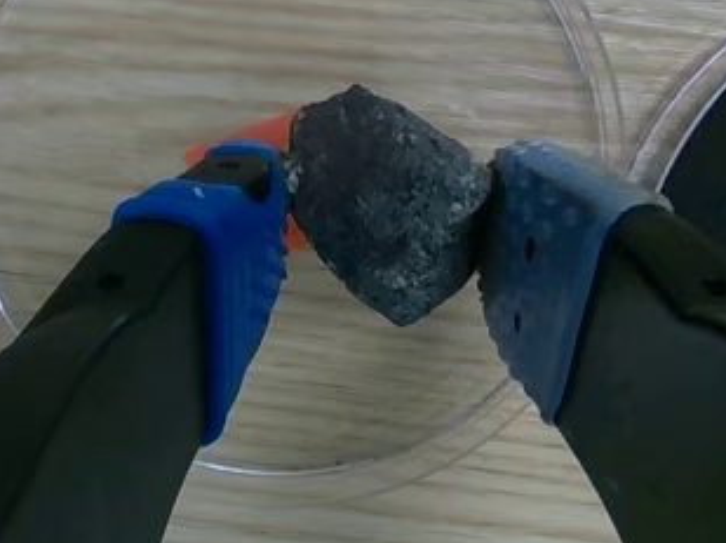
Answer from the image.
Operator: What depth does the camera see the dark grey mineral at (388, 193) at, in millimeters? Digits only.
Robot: 137
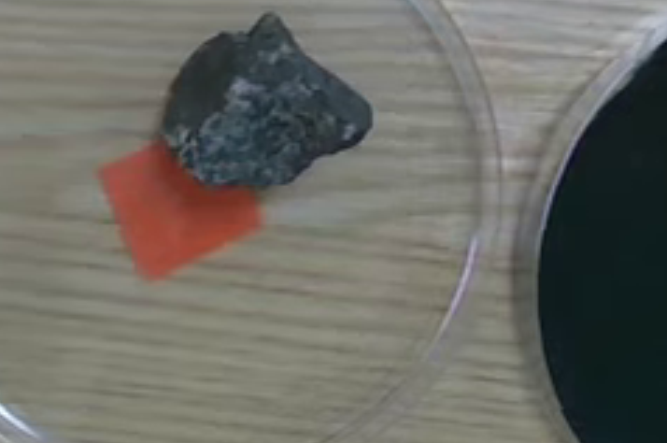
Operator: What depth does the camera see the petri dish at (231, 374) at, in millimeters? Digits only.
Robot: 178
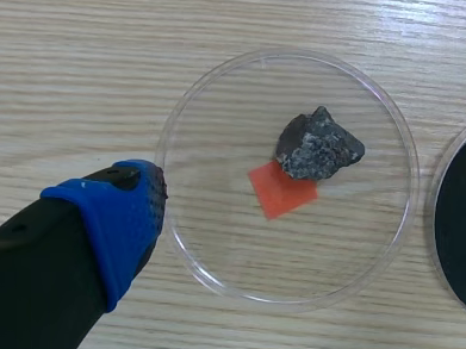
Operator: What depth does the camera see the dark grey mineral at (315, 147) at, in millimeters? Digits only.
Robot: 165
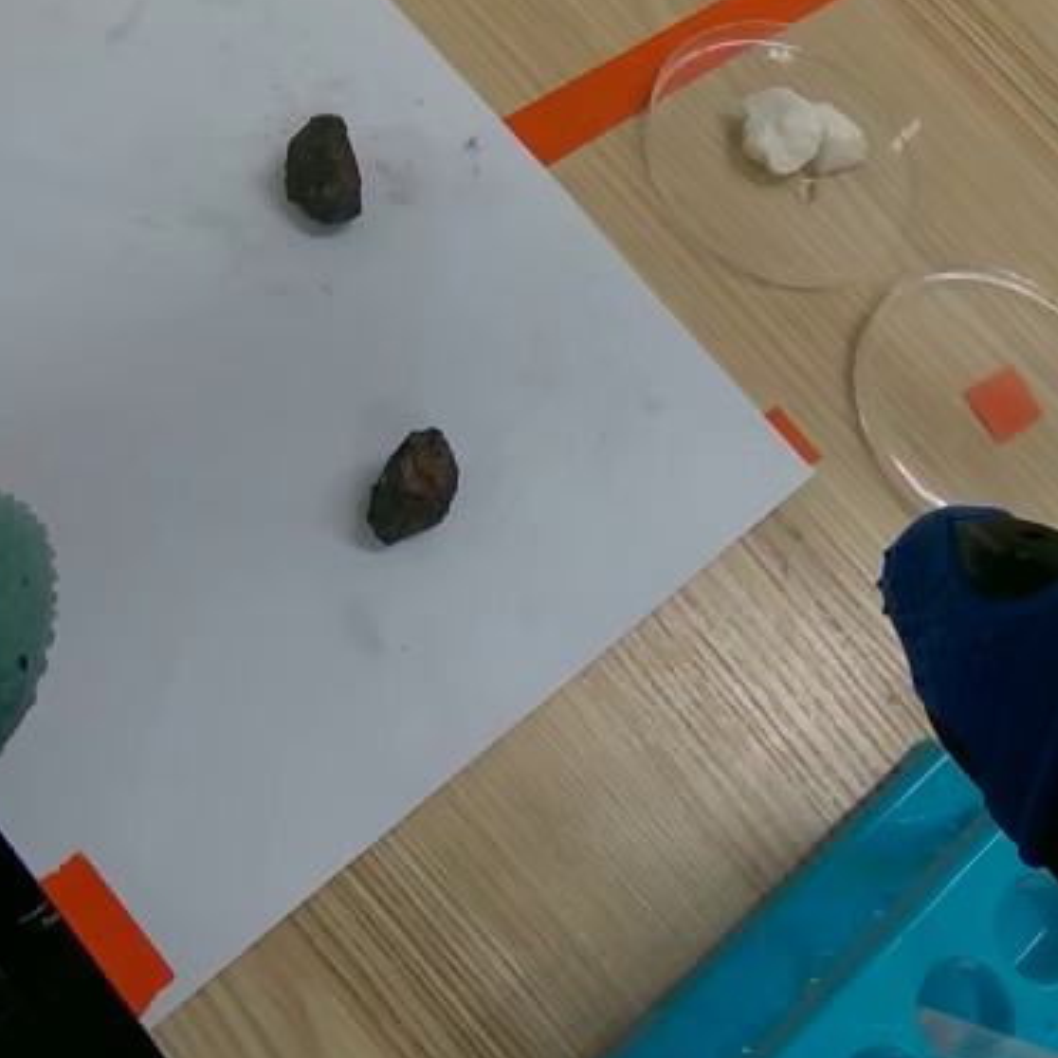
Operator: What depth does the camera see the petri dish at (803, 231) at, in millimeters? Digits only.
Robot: 330
